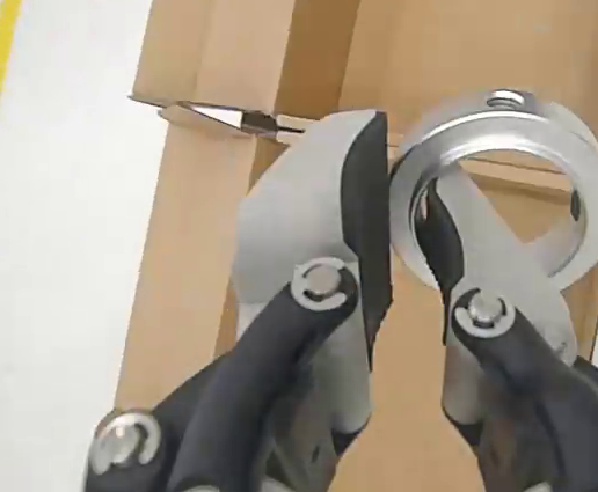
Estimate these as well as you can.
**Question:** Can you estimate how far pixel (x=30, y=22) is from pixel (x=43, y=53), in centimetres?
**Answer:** around 12.8 centimetres

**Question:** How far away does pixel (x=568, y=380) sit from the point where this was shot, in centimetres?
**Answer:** around 7.5 centimetres

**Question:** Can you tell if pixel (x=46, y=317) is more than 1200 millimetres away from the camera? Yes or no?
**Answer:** yes

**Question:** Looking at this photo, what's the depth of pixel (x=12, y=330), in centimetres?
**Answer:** around 174.1 centimetres

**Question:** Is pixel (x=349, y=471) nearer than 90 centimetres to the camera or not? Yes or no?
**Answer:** yes

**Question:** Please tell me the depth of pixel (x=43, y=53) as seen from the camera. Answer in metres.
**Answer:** around 1.696 metres

